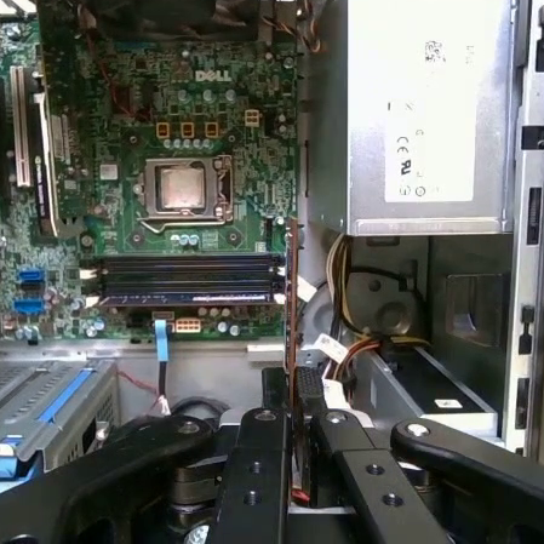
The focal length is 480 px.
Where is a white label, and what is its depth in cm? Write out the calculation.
Position in the image: (430, 102)
Opposite edges: (428, 201), (433, 39)
Apparent size = √((433 - 428)² + (201 - 39)²) = 162 px
Actual size ≈ 7.5 cm
Depth = focal length × actual size / apparent size = 480 × 7.5 / 162 = 22.2 cm
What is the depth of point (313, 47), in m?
0.302
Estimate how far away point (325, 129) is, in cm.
29.7
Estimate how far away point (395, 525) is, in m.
0.074
